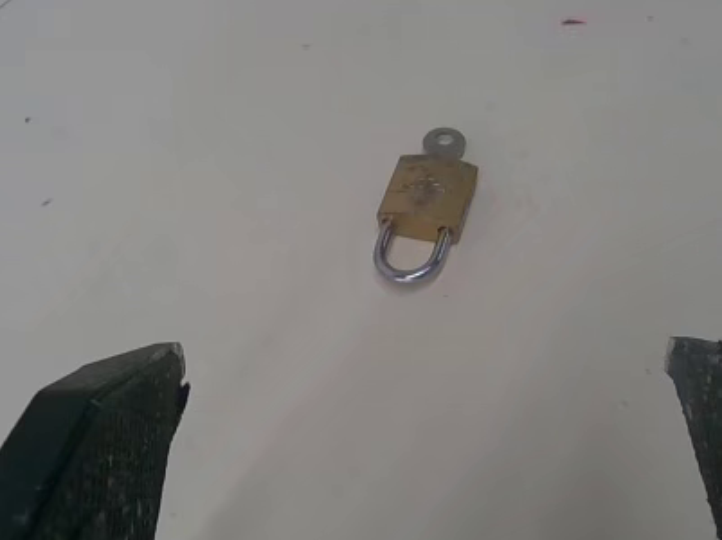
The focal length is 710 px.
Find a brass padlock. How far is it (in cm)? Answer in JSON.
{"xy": [429, 197], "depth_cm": 19.8}
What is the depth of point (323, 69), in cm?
25.0
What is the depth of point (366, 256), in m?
0.20
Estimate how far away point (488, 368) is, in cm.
17.8
